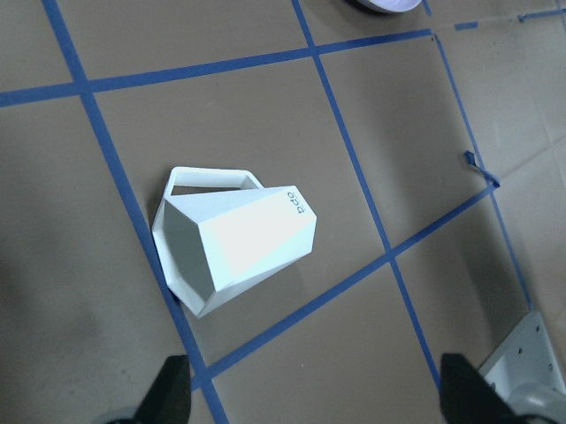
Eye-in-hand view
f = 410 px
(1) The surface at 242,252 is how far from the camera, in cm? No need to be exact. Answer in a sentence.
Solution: The distance between the lens and the surface at 242,252 is 27 centimetres.
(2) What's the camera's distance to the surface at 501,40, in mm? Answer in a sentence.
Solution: The estimated depth of the surface at 501,40 from the camera is 689 millimetres.
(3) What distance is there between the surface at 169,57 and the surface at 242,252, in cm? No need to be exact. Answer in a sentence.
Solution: A straight line from the surface at 169,57 to the surface at 242,252 would be 18 centimetres long.
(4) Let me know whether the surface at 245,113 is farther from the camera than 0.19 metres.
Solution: yes
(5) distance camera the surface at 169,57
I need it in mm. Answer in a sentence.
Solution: Relative to the camera, the surface at 169,57 sits at a depth of 344 millimetres.
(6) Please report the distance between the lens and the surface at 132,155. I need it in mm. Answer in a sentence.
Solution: The surface at 132,155 has a depth from the camera of 314 millimetres.
